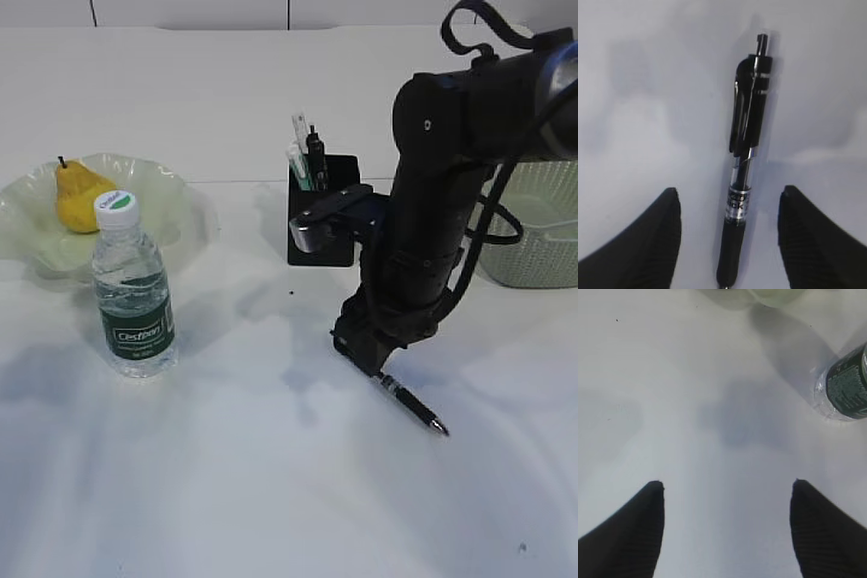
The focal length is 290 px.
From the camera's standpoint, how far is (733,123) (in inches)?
5.63

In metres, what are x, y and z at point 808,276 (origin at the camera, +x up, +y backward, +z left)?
(-0.037, -0.085, -0.024)

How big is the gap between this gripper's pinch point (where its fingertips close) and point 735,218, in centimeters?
3.5

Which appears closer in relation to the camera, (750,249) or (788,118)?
(788,118)

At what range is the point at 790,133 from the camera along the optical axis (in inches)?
5.83

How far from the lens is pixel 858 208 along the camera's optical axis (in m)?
0.157

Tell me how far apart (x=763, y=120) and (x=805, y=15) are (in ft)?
0.169

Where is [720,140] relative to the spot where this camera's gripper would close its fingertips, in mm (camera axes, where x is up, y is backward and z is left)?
(23, -30, 3)

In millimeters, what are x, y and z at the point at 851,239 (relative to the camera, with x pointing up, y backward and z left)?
(-25, -80, -35)

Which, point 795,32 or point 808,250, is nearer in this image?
point 808,250

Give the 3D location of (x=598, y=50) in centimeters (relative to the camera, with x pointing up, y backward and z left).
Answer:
(4.5, -14.3, 5.9)

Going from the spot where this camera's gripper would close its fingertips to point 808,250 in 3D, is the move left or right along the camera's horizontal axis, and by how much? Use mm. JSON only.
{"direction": "right", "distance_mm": 22}

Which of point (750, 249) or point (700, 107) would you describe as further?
point (750, 249)

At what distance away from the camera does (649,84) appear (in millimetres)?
146

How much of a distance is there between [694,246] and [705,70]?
98 millimetres

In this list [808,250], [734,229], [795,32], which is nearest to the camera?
[808,250]

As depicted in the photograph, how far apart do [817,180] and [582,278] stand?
0.120m

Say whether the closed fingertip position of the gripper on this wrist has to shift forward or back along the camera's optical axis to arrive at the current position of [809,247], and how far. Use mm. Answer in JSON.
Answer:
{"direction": "back", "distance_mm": 39}

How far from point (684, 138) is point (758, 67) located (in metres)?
0.052

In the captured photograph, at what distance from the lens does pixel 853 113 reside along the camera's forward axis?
0.468ft

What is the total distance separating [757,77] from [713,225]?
0.085m

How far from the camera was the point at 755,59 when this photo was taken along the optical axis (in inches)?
5.13

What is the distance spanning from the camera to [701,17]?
135mm

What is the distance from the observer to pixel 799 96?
0.142 meters

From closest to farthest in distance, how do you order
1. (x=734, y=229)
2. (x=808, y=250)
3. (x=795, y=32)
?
(x=808, y=250)
(x=795, y=32)
(x=734, y=229)

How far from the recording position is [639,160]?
159 millimetres
